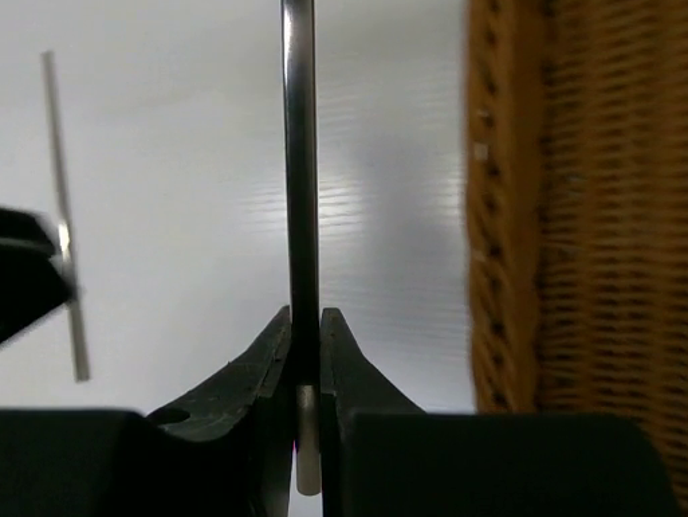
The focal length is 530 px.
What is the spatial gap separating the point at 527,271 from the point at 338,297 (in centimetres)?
10.7

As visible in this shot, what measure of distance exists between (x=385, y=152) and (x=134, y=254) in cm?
18.2

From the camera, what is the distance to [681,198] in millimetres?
210

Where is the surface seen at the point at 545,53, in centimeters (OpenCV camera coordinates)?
(8.4, -8.6, 22.0)

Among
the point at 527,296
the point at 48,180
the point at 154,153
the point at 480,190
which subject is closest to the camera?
the point at 480,190

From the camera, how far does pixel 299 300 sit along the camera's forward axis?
0.128 m

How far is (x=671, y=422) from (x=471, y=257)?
0.115 m

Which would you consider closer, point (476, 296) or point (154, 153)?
point (476, 296)

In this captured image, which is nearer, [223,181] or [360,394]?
[360,394]

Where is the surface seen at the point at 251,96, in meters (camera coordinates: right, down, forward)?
(-0.052, -0.091, 0.294)

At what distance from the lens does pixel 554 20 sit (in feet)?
0.722

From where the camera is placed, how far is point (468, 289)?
19.6 centimetres

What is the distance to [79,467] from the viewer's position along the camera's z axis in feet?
0.102

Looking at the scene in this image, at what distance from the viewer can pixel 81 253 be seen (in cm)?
36.1

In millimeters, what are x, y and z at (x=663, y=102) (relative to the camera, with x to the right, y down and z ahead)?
(127, -62, 209)

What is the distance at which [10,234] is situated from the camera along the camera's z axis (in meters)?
0.129

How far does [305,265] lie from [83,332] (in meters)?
0.299

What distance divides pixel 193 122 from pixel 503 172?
0.199 metres

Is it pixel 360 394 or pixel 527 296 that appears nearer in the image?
pixel 360 394

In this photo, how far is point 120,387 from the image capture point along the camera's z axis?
0.357m

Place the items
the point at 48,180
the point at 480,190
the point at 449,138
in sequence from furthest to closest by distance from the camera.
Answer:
the point at 48,180 → the point at 449,138 → the point at 480,190

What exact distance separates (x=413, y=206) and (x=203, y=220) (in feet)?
0.429

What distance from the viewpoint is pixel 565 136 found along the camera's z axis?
0.736 ft
